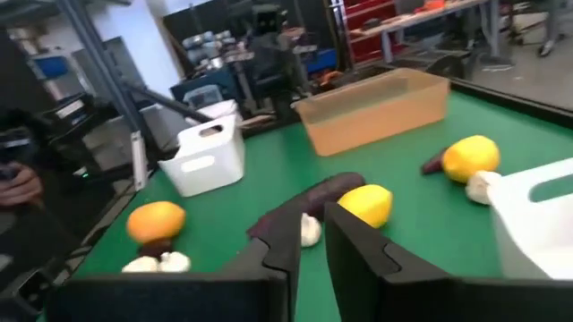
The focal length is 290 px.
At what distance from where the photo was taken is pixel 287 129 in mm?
706

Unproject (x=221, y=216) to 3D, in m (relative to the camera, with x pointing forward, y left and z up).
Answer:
(0.444, 0.103, -0.084)

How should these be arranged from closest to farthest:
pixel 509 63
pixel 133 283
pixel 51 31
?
pixel 133 283 < pixel 51 31 < pixel 509 63

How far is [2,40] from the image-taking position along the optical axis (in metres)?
0.730

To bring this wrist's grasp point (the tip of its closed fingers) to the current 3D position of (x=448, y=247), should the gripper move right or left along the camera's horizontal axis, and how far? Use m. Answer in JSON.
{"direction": "right", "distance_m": 0.141}

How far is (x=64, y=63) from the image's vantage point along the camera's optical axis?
7.711 feet

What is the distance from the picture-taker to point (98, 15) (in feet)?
9.920

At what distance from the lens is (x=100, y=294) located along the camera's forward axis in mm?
35

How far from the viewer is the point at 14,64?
71.1cm

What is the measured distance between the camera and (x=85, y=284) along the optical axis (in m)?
0.034

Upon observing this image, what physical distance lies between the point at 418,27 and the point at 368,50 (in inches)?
22.66

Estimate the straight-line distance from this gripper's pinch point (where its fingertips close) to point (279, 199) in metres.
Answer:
0.333

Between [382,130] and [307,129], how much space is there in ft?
0.431

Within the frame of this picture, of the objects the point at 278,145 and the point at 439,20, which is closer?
the point at 278,145

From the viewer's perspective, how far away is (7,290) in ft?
1.172

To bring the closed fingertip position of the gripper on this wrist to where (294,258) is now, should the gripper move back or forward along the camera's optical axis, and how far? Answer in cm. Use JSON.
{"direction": "back", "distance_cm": 4.3}

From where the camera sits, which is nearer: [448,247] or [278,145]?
[448,247]

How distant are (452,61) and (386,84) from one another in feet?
0.755

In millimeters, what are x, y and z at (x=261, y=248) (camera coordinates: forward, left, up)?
(68, 6, -20)

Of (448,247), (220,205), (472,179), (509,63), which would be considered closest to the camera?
(448,247)

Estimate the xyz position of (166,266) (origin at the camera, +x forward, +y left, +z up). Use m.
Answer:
(0.342, 0.145, -0.123)

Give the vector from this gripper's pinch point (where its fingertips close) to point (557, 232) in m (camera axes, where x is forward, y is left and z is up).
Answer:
(0.113, -0.197, -0.036)

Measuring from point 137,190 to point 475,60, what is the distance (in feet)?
10.904

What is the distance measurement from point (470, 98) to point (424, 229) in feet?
1.224

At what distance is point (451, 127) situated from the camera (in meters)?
0.474

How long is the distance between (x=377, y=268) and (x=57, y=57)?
3.067m
